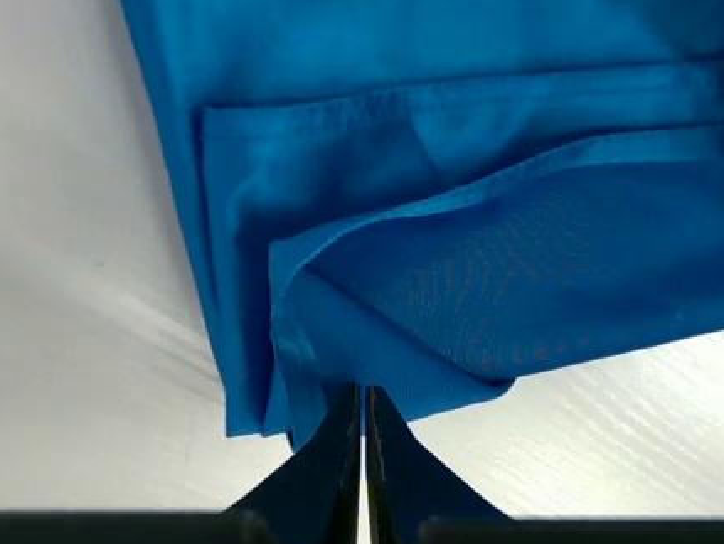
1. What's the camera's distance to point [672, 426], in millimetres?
229
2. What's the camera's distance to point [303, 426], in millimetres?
189
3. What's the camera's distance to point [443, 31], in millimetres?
170
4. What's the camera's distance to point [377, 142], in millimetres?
173
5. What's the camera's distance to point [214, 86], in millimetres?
162
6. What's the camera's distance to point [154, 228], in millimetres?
174
